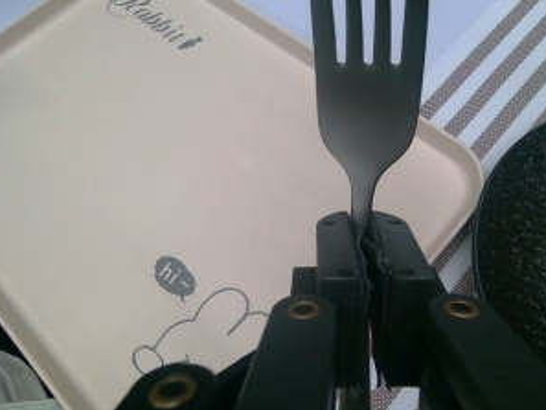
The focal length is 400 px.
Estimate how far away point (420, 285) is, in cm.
7.6
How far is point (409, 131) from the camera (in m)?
0.102
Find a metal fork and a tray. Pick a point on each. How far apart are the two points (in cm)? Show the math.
Metal fork: pixel (366, 92), depth: about 10.0 cm
Tray: pixel (142, 179), depth: about 27.6 cm
Gap across the image: about 13.7 cm
Depth gap = 27.6 - 10.0 = 17.6 cm
Distance = sqrt(gap across the image^2 + depth gap^2) = sqrt(13.7^2 + 17.6^2) = 22.3 cm
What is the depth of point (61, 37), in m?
0.334
